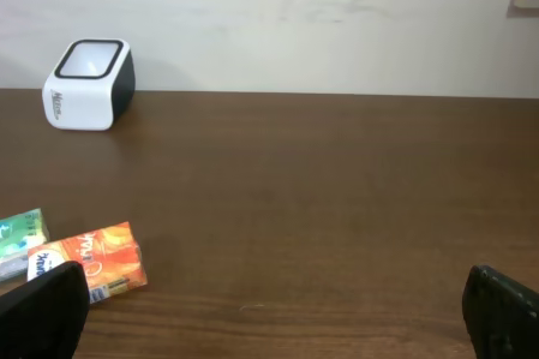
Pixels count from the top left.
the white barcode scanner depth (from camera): 485 mm.
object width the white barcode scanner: 120 mm.
